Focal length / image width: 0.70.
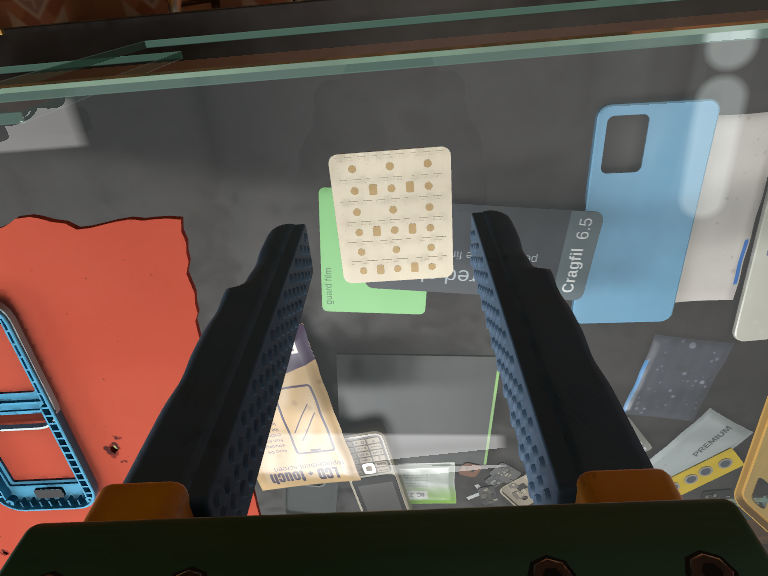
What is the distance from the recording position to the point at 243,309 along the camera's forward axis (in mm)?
122

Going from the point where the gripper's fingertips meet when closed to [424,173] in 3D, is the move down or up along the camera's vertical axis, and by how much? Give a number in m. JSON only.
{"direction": "up", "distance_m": 0.023}

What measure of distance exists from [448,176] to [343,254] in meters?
0.045

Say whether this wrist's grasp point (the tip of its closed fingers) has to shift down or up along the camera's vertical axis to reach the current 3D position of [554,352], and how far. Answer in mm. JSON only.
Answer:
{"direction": "down", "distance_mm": 26}

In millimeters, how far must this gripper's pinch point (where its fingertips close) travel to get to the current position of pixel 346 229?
25

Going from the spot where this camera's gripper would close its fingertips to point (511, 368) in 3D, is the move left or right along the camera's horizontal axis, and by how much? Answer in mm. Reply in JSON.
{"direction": "right", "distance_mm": 23}

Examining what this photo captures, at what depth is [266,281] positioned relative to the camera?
0.435ft

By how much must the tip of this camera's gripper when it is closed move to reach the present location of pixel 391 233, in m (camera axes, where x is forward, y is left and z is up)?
(0.019, -0.001, 0.005)

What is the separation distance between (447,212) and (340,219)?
0.118ft

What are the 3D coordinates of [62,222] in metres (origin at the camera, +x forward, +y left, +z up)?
(0.186, 0.109, 0.022)

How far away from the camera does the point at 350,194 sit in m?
0.180

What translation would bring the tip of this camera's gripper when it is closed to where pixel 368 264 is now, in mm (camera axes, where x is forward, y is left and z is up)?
(25, 7, -6)

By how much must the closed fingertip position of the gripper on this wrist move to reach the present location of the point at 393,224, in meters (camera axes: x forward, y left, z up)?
(0.018, -0.001, 0.008)

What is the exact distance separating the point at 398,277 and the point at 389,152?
1.78 inches

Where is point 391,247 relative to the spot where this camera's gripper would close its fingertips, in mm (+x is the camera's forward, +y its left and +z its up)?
(22, -1, 0)

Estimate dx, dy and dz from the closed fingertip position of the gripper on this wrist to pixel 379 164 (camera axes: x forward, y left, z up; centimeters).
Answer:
(0.7, 0.3, 2.6)

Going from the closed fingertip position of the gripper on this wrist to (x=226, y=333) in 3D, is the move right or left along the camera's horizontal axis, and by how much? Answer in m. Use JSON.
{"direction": "left", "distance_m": 0.035}

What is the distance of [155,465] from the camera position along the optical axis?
3.31 inches

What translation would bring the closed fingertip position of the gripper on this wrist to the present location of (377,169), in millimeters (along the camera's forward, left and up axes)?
(8, 4, 24)

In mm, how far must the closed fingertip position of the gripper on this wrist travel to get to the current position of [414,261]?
27
